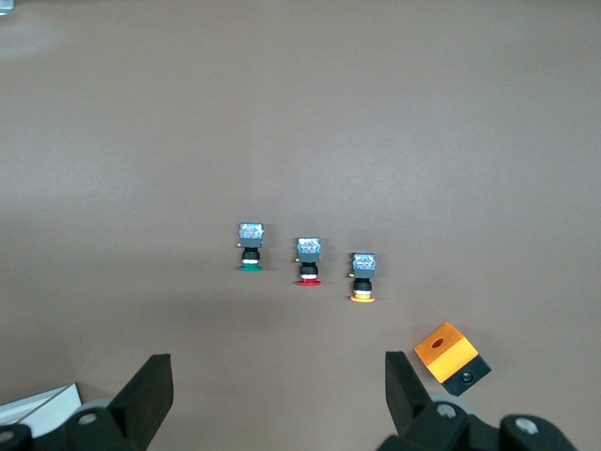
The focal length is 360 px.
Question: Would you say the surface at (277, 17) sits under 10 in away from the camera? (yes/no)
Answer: no

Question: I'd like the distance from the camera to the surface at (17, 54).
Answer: approx. 60.5 cm

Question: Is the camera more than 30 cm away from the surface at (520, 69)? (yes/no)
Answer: yes

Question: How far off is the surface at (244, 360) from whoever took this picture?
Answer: approx. 61.8 cm

